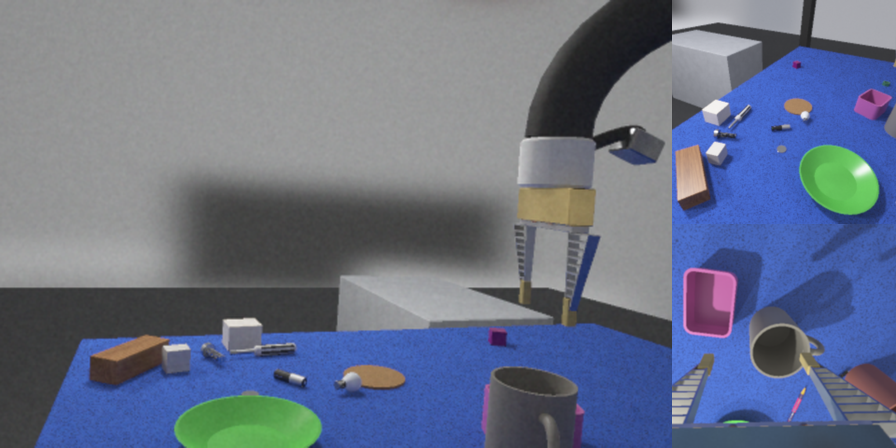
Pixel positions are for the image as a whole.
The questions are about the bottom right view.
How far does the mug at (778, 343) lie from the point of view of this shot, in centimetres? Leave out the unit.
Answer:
34.7
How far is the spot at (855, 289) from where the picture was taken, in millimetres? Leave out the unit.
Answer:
344
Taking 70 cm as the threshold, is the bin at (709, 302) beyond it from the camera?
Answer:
No.
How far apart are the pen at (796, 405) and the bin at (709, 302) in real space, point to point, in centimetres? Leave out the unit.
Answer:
27.2
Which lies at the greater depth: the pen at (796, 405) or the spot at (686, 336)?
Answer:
pen at (796, 405)
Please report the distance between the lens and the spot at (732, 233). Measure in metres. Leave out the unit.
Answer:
0.275
